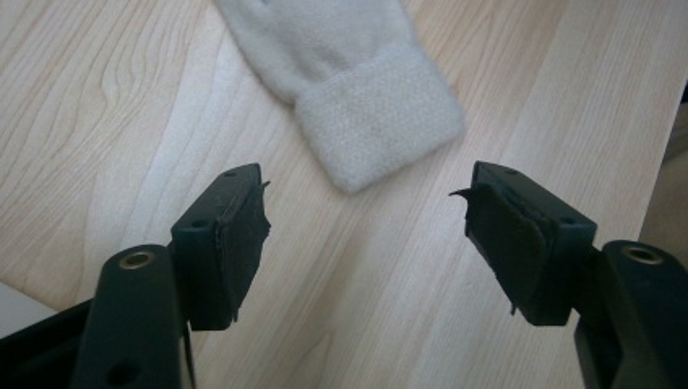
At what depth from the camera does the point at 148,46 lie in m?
0.182

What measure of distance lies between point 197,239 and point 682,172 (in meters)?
0.274

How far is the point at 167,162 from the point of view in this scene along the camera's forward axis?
6.69 inches

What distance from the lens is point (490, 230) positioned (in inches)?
3.71

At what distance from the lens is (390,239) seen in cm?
17.1

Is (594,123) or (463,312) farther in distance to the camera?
(594,123)

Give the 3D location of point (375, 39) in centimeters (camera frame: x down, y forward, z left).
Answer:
(-7.4, 16.8, -1.6)

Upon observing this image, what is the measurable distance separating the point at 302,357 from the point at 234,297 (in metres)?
0.092

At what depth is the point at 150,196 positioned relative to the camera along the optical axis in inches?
6.53

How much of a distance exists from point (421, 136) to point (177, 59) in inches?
5.17

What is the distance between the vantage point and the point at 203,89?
17.9 cm

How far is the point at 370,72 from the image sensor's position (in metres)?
0.166

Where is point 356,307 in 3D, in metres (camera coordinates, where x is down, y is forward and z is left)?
(0.053, 0.163, -0.006)

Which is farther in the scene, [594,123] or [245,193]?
[594,123]

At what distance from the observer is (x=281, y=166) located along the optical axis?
174mm

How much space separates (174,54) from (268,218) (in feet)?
0.330

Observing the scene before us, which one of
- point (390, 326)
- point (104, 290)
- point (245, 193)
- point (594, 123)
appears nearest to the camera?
point (104, 290)

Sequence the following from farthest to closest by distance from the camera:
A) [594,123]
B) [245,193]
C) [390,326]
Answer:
1. [594,123]
2. [390,326]
3. [245,193]

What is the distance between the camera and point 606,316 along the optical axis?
0.213 ft

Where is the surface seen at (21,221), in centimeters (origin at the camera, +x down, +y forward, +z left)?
(1.3, 15.9, 14.6)

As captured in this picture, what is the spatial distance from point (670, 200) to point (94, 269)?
1.008 feet

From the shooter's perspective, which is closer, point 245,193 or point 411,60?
point 245,193

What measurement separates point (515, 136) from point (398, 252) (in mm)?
90
